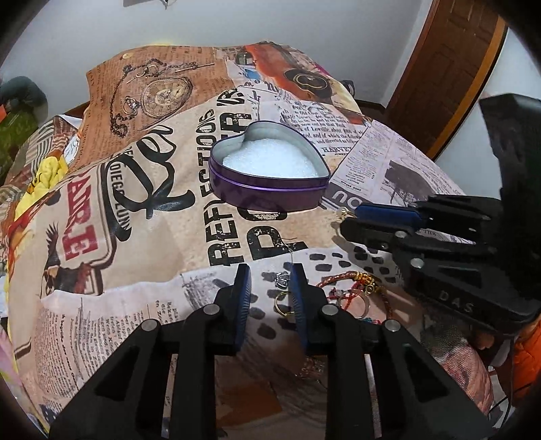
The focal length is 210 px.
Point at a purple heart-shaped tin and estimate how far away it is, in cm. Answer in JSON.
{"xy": [258, 193], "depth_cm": 15.6}
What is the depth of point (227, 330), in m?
0.07
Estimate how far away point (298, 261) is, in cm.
14.0
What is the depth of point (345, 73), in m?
1.38
